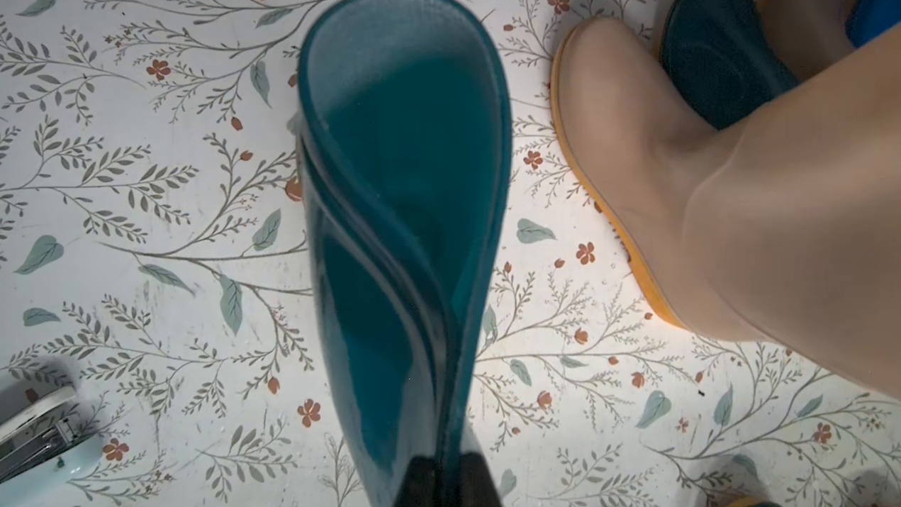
### If I flick the beige boot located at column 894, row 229 sideways toward whichever left-or-right border of the image is closest, does it go left or right?
right

### Coming at the beige boot from the side opposite the gripper: is that from the right or left in the image?
right

